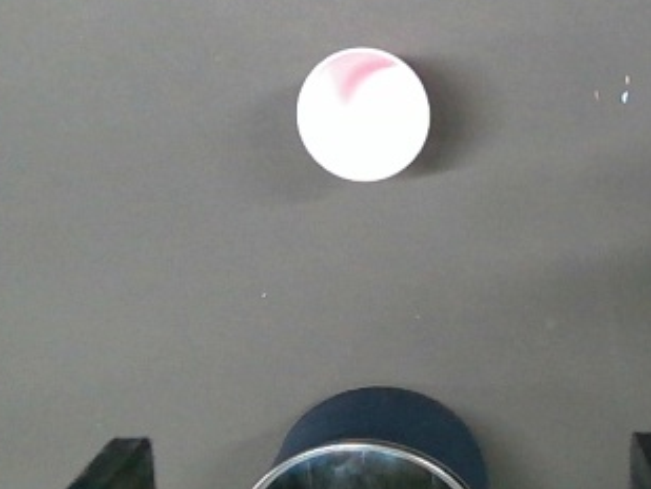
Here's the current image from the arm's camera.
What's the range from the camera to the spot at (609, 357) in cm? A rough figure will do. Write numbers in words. Fifty-seven centimetres.
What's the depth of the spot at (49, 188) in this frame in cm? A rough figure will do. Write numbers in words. Sixty-one centimetres.
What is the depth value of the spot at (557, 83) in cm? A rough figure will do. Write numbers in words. Fifty-two centimetres.
